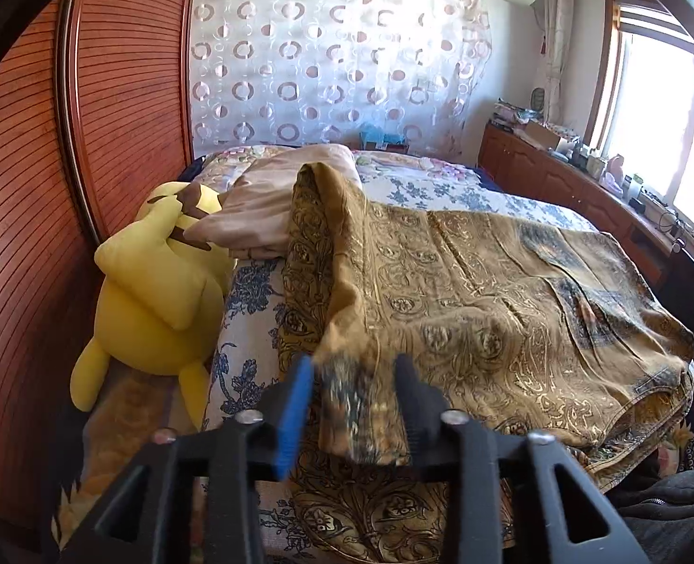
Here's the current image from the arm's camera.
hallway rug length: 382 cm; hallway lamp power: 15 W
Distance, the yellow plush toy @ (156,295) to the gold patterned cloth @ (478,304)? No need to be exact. Estimated: 364 mm.
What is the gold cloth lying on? The bed
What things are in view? A bed, a patterned cloth, a plush toy, a curtain, wooden cabinets, a window and a two-jawed gripper are in view.
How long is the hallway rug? 382 cm
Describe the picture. A gripper reaches toward a patterned cloth spread over a bed in a bright bedroom.
